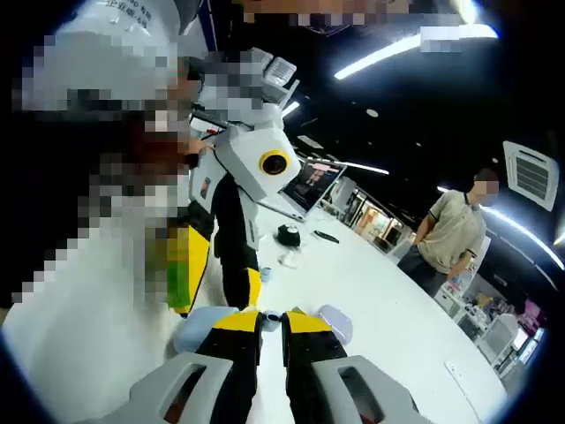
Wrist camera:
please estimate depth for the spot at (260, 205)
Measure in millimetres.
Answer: ~603 mm
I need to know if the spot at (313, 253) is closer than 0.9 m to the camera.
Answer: Yes
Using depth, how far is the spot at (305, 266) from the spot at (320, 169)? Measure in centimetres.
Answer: ~55.7 cm
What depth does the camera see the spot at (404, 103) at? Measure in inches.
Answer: ~68.7 in
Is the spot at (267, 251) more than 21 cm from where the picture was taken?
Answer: Yes
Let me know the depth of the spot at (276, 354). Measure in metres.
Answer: ~0.128 m
